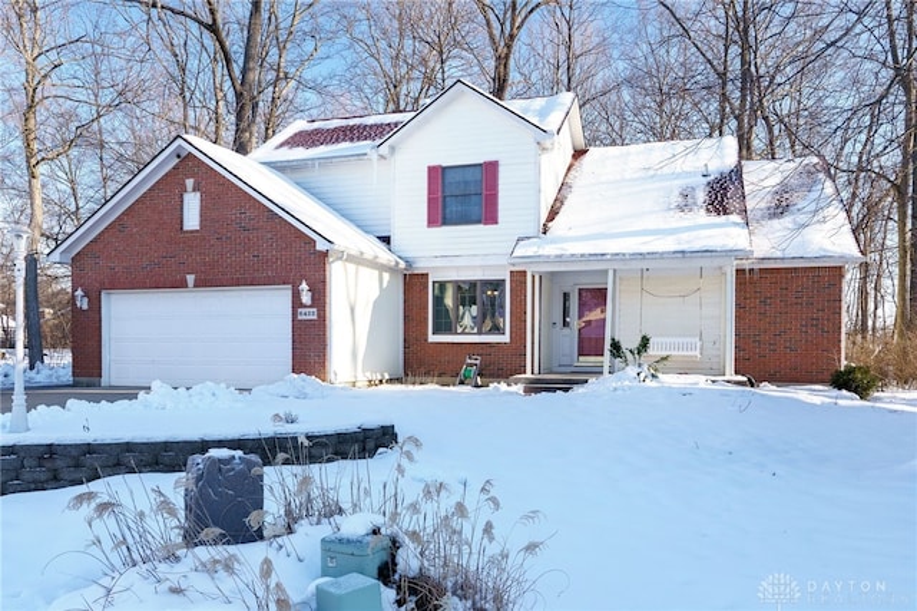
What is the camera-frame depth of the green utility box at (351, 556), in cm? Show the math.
Opposite edges: (319, 553), (391, 555)
True size across the view ≈ 38.3 cm
Apparent size = √((391 - 319)² + (555 - 553)²) = 72 px
Focal length ≈ 640 px
Distance from the camera = focal length × true size / apparent size = 640 × 38.3 / 72 = 340.4 cm
